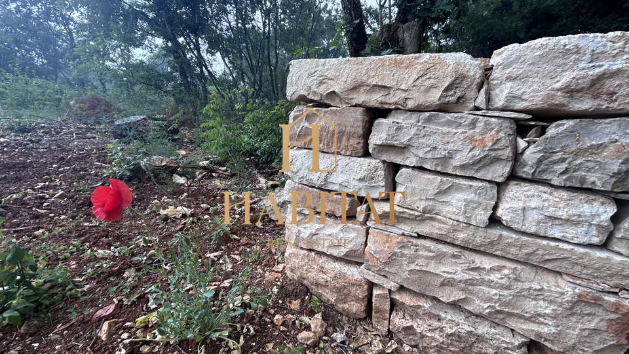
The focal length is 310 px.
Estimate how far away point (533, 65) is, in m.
0.680
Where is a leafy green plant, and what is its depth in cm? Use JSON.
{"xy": [135, 157], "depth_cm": 199.9}
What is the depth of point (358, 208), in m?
0.967
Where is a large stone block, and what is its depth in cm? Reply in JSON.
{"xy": [388, 80], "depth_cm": 81.7}
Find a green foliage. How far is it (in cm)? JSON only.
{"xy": [196, 295], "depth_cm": 87.7}
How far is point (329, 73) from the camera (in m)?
0.890
